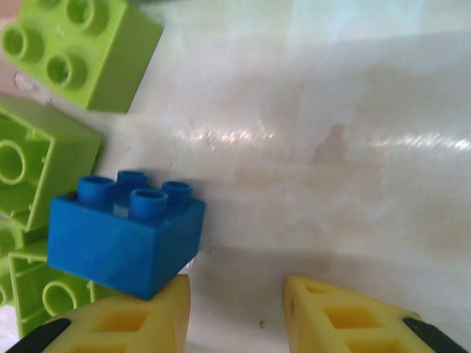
The segment joining the blue brick at (123, 235) and the square lime brick at (89, 49) has a length of 5.1 centimeters.
The real width of the blue brick at (123, 235) is roughly 4.2 centimeters.
The scene depth at the square lime brick at (89, 49) is 7.7 centimeters.
